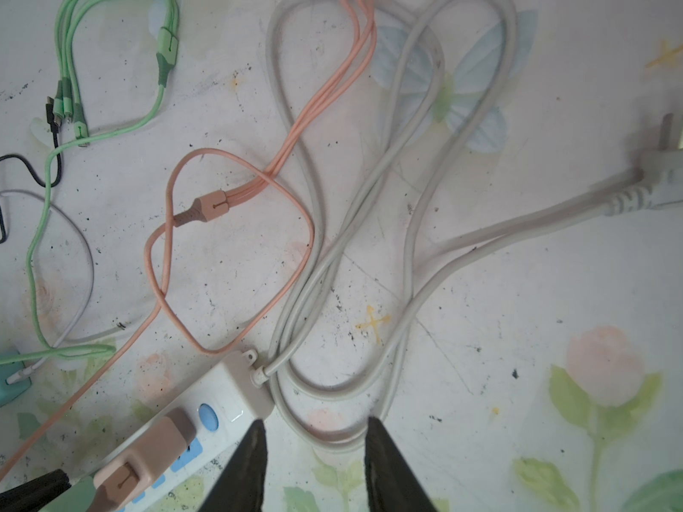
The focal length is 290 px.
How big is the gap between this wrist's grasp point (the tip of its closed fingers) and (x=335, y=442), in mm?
144

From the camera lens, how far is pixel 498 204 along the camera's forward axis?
7.95 inches

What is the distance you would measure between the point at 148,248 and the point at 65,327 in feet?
0.48

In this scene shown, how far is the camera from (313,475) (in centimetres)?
21.3

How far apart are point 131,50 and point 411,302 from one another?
1.035 feet

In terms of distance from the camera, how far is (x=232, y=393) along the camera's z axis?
0.19 metres

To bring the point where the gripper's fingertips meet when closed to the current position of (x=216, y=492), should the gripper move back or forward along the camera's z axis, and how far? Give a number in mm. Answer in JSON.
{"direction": "back", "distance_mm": 32}

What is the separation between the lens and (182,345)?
0.23 m

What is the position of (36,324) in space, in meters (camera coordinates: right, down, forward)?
(-0.299, 0.062, 0.251)

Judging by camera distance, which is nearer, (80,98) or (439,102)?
(439,102)

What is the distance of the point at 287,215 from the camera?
22.4 centimetres

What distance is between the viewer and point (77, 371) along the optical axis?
24.9 centimetres

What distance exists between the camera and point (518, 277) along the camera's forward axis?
0.653ft

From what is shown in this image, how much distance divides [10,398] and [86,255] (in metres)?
0.15

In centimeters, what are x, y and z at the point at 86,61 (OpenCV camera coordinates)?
(-23.9, -17.1, 25.6)

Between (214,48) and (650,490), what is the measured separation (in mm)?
418

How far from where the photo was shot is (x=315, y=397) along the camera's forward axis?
213 mm

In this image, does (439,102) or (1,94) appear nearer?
(439,102)

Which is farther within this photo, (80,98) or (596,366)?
(80,98)

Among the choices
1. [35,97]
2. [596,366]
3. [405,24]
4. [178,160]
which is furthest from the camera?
[35,97]

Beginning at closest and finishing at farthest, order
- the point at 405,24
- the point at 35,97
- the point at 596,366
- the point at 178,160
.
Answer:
the point at 596,366 → the point at 405,24 → the point at 178,160 → the point at 35,97

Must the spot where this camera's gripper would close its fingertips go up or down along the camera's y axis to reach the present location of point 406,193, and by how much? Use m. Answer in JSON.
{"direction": "up", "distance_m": 0.096}

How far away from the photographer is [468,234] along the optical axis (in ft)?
0.67

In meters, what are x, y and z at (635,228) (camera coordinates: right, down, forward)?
(0.176, -0.015, 0.191)

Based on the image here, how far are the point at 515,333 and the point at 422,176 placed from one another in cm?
11.6

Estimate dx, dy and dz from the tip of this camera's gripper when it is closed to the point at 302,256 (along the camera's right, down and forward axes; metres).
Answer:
(-0.022, -0.054, 0.130)

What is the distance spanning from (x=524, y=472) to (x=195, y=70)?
37.5 centimetres
